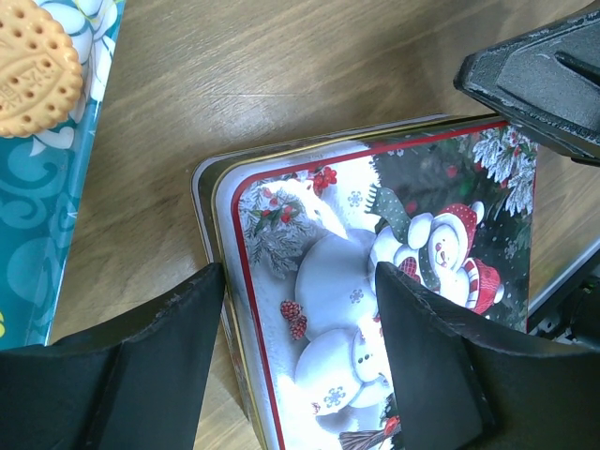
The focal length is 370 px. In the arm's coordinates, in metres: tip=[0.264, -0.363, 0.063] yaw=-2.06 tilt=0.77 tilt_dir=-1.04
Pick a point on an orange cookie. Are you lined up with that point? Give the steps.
Orange cookie: pixel (40, 67)
Where the gripper would land if it went straight down: (298, 265)
Error right in the image ~ -0.080 m
Error up in the image ~ 0.074 m
Image right, in the arm's axes = (cos(yaw), sin(yaw)) = (cos(-2.06), sin(-2.06)) = (-0.470, -0.883)
Image up, in the arm's axes = (-sin(yaw), cos(yaw)) = (0.883, -0.470)
Move = error right * image right + error up * image up = -0.080 * (-0.470, -0.883) + 0.074 * (0.883, -0.470) = (0.103, 0.036) m
New position = tip + move = (0.264, -0.363) + (0.103, 0.036) = (0.367, -0.327) m
Distance to move = sqrt(0.103**2 + 0.036**2) = 0.109 m
Lined up (within 0.02 m)? 0.109 >= 0.02, so no
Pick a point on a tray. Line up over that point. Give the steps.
Tray: pixel (42, 166)
Where the gripper would land if it went straight down: (298, 265)
Error right in the image ~ -0.087 m
Error up in the image ~ 0.040 m
Image right, in the arm's axes = (cos(yaw), sin(yaw)) = (cos(-2.06), sin(-2.06)) = (-0.470, -0.883)
Image up, in the arm's axes = (-sin(yaw), cos(yaw)) = (0.883, -0.470)
Move = error right * image right + error up * image up = -0.087 * (-0.470, -0.883) + 0.040 * (0.883, -0.470) = (0.076, 0.058) m
New position = tip + move = (0.264, -0.363) + (0.076, 0.058) = (0.340, -0.305) m
Distance to move = sqrt(0.076**2 + 0.058**2) = 0.096 m
Lined up already (within 0.02 m)? 0.096 >= 0.02, so no
